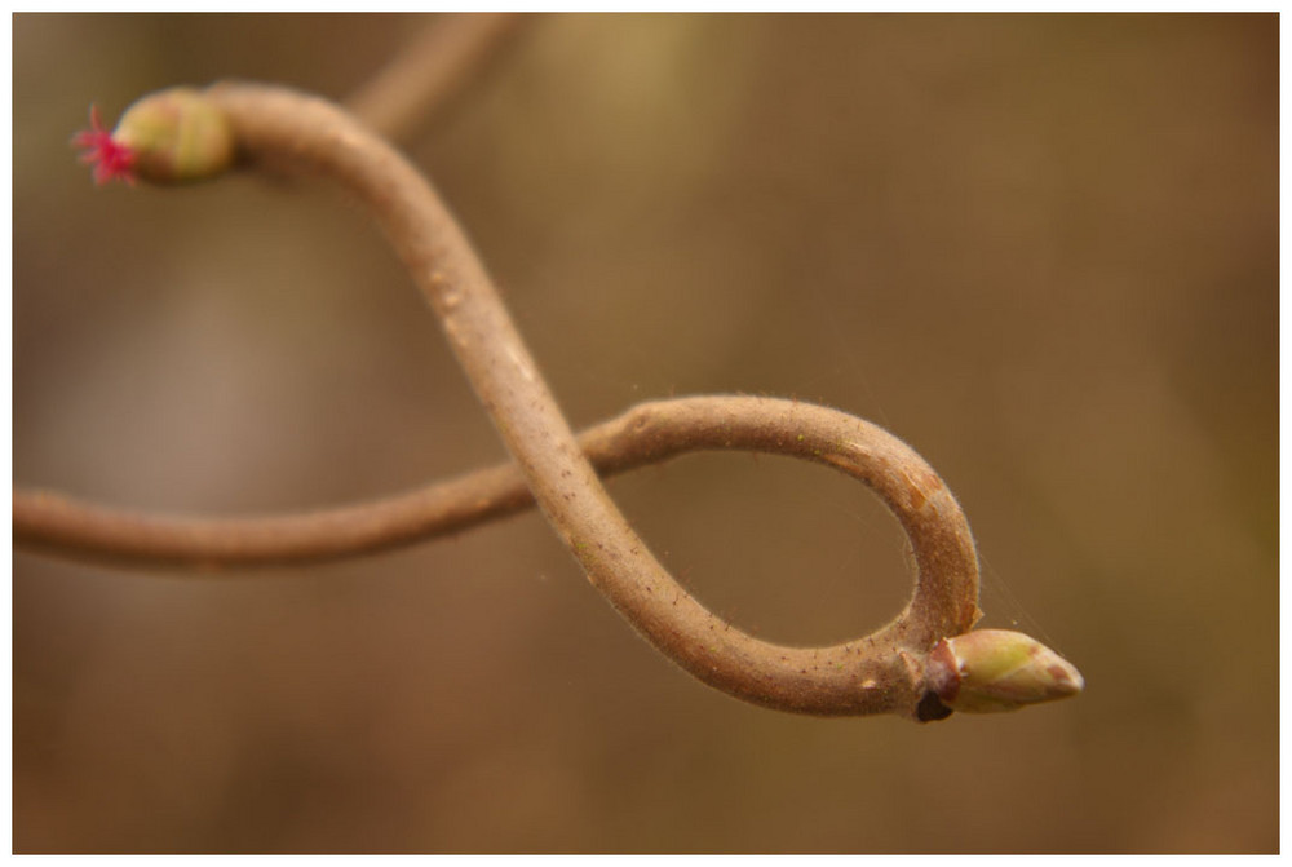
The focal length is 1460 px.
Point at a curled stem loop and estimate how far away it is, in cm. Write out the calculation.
Pixel: (563, 464)
Edges: (208, 96), (964, 632)
Apparent span = √((964 - 208)² + (632 - 96)²) = 927 px
True span ≈ 4.1 cm
Distance = focal length × true span / apparent span = 1460 × 4.1 / 927 = 6.5 cm
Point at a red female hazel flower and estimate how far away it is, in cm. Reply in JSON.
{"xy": [160, 140], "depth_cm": 7.4}
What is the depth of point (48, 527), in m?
0.083
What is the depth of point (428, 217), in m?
0.073
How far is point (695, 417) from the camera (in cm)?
6.3
